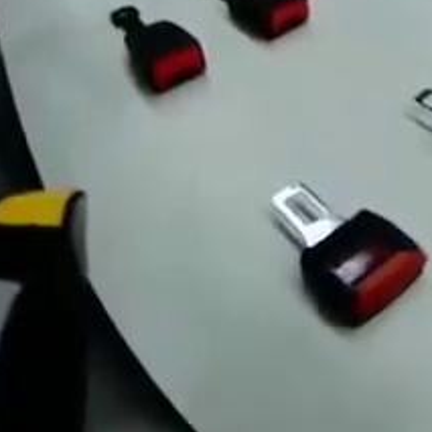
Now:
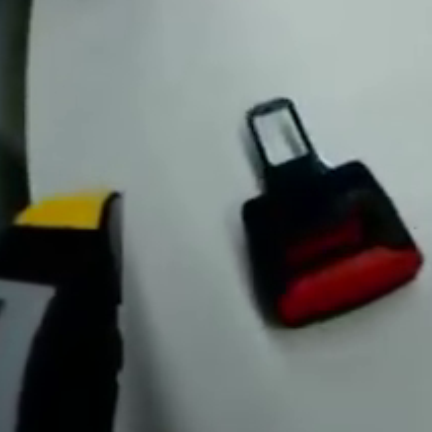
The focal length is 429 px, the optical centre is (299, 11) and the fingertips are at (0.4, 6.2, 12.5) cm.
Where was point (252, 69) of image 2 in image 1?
[256, 168]
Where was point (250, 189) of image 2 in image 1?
[289, 249]
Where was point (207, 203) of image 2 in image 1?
[260, 266]
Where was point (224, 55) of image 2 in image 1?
[224, 162]
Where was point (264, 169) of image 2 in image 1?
[297, 231]
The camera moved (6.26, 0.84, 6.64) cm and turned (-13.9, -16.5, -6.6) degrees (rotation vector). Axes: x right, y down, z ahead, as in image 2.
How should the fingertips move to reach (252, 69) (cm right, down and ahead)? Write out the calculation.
Same point in image 1: (256, 168)
Lens distortion: small
With the camera's turn undone = (256, 168) rotated by (13.9, 16.5, 6.6) degrees = (369, 59)
Disparity in x = 369 − 252 = 117 px
Pixels from centre = 369 − 299 = 70 px
Depth = (focal length × move right − pixels from centre × move ahead) ÷ disparity = (429 × 6.26 − 70 × 6.64) ÷ 117 = (2685.54 − 464.8) ÷ 117 = 2220.74 ÷ 117 = 19.0 cm
Right of the camera = (x − centre x) × depth ÷ focal length = (252 − 299) × 19.0 ÷ 429 = -2.1 cm
Down from the camera = (y − centre y) × depth ÷ focal length = (69 − 11) × 19.0 ÷ 429 = 2.6 cm
Offset = (right, down, depth) − fingertips = (-2.1, 2.6, 19.0) − (0.4, 6.2, 12.5) = (-2.5, -3.6, 6.5) cm
Would the fingertips close on that exact spot? no
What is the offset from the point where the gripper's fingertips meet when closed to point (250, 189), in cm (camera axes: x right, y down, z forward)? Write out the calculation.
Same point in image 1: (289, 249)
Lens distortion: large, but it has little effect on this depth
With the camera's turn undone = (289, 249) rotated by (13.9, 16.5, 6.6) degrees = (390, 135)
Disparity in x = 390 − 250 = 140 px
Pixels from centre = 390 − 299 = 91 px
Depth = (focal length × move right − pixels from centre × move ahead) ÷ disparity = (429 × 6.26 − 91 × 6.64) ÷ 140 = (2685.54 − 604.24) ÷ 140 = 2081.3 ÷ 140 = 14.9 cm
Right of the camera ≈ -1.8 cm
Down from the camera ≈ 6.6 cm
Offset = (right, down, depth) − fingertips = (-1.8, 6.6, 14.9) − (0.4, 6.2, 12.5) = (-2.2, 0.4, 2.4) cm
Would the fingertips close on that exact spot? no
